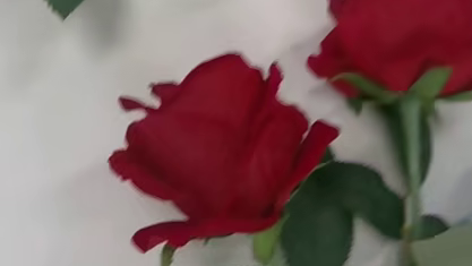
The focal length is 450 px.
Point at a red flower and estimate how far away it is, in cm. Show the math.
Location: (225, 144)
Edge pixels: (198, 67), (249, 232)
Apparent size = sqrt((249 - 198)^2 + (232 - 67)^2) = 173 px
Real size: about 6.2 cm
Distance from the camera = focal length * real size / apparent size = 450 * 6.2 / 173 = 16.1 cm
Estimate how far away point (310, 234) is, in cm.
22.3
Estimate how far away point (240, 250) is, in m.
0.22
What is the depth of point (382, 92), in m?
0.21
